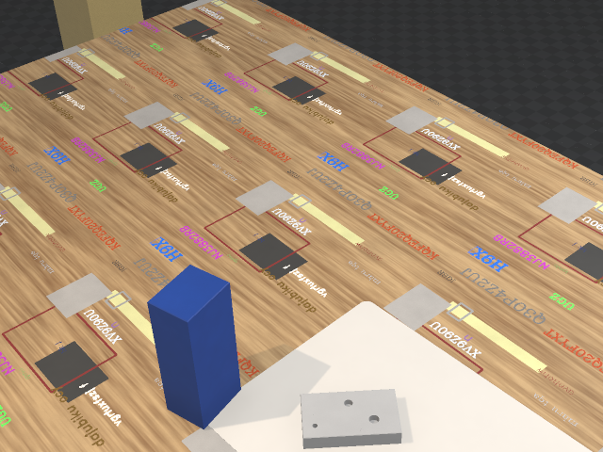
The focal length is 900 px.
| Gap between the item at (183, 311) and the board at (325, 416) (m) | 0.063 metres |
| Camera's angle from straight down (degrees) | 51° |
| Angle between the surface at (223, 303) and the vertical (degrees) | 0° |
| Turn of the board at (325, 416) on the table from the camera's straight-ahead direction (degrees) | 89° |
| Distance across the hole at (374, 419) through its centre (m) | 0.010 metres |
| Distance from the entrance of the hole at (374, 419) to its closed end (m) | 0.007 metres |
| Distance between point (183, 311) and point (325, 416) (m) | 0.179 metres |
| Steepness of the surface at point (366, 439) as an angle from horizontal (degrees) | 88° |
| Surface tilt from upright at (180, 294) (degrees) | 90° |
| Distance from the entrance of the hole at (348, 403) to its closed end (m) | 0.006 metres |
